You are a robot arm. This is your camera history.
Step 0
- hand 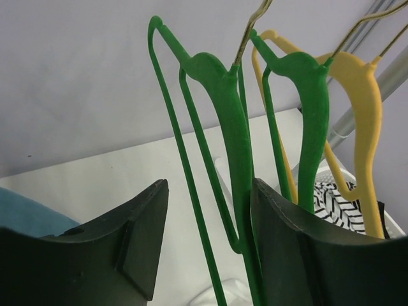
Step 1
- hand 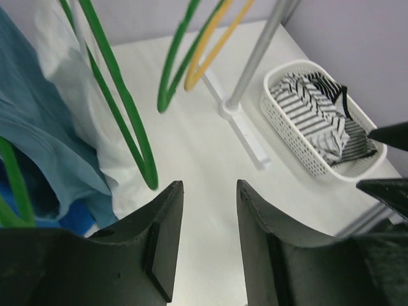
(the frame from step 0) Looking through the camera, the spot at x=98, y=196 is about 559 mm away.
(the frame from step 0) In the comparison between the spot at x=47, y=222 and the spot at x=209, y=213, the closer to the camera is the spot at x=47, y=222.
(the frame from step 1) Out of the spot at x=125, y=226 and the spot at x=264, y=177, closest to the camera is the spot at x=125, y=226.
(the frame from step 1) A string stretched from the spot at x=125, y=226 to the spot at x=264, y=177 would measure 568 mm.
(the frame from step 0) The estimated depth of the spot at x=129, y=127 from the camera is 601 mm.
